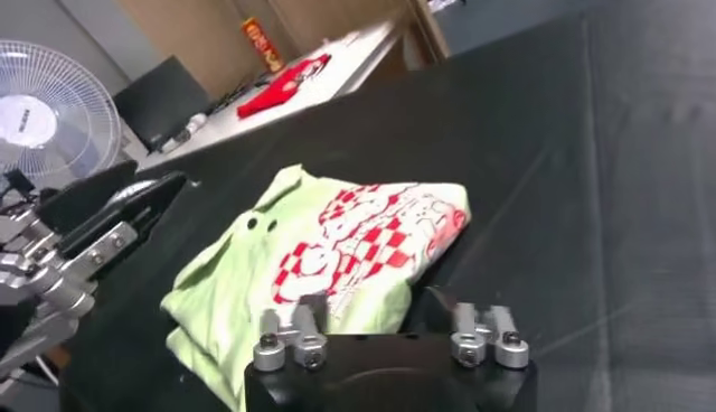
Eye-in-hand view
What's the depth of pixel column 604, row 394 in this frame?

Approx. 15.7 centimeters

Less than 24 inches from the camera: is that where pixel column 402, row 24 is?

No

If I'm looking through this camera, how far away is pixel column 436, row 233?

Approx. 25.1 centimeters

